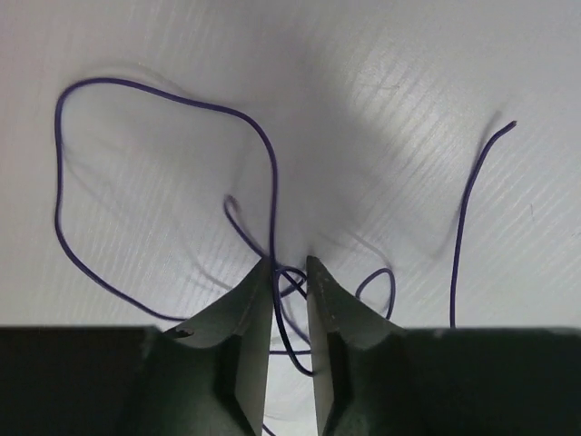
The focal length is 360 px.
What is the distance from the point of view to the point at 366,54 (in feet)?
0.36

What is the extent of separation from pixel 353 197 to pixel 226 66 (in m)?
0.07

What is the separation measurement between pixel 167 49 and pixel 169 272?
0.09m

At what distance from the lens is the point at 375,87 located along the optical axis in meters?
0.12

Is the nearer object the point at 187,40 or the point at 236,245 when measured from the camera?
the point at 187,40

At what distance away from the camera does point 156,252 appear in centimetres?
15.1

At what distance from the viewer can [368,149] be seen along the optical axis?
125 mm

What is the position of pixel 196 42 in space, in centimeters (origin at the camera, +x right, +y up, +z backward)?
(-2.7, 6.0, -11.2)

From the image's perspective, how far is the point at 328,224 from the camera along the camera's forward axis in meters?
0.14

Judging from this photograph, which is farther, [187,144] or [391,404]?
[187,144]

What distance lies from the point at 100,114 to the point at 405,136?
0.354 feet

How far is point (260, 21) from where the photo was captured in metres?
0.11

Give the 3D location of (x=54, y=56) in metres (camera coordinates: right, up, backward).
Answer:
(-0.074, 0.057, -0.117)

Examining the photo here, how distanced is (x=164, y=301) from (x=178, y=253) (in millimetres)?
28

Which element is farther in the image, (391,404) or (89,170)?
(89,170)

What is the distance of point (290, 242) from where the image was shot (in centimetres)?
14.5

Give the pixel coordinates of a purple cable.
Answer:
[273,205]

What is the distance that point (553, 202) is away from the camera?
0.13 metres
